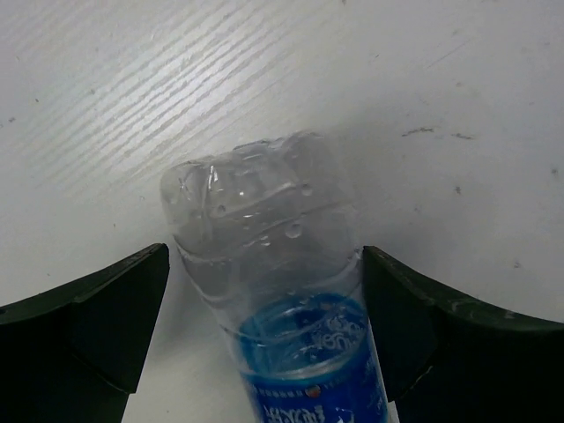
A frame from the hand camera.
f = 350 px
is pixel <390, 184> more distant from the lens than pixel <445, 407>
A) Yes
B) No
A) Yes
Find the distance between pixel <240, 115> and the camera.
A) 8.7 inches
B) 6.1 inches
B) 6.1 inches
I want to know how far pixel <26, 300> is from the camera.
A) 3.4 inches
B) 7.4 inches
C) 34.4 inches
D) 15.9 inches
A) 3.4 inches
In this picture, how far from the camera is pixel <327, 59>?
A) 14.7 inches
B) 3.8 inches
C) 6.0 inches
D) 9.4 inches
C) 6.0 inches
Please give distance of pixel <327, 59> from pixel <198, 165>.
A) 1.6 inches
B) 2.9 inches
B) 2.9 inches
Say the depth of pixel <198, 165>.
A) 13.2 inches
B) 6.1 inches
B) 6.1 inches
